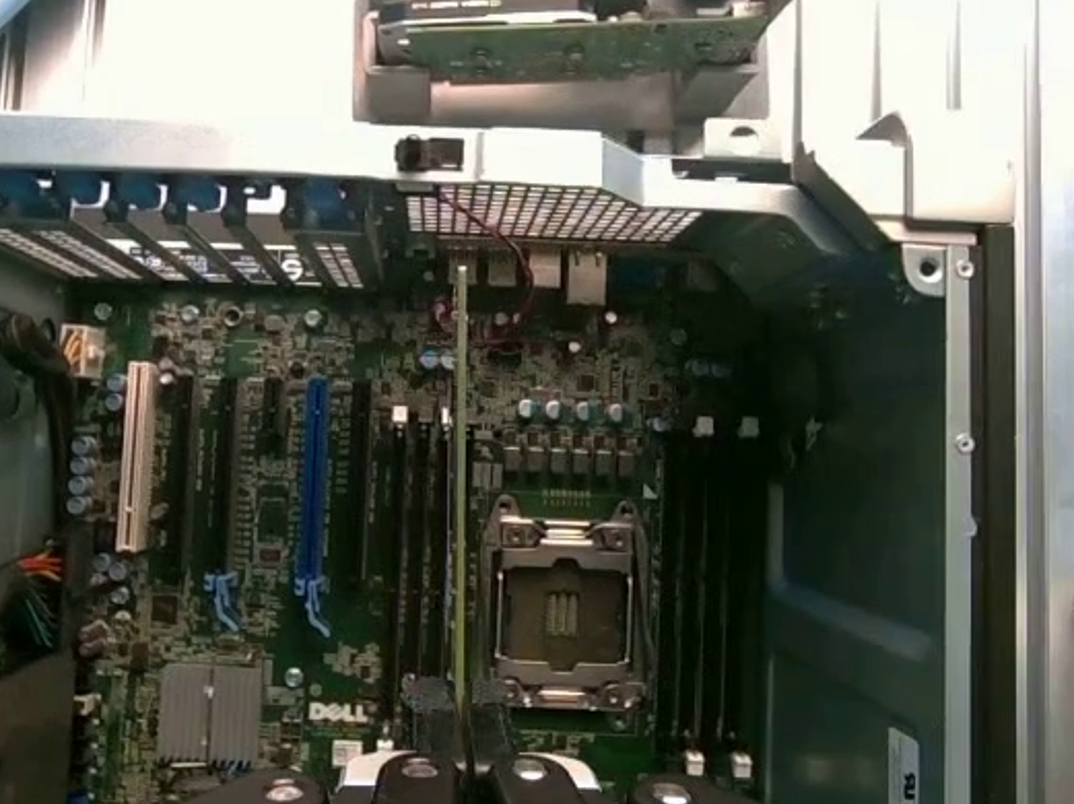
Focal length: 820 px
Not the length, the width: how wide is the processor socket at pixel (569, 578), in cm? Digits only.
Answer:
7.0
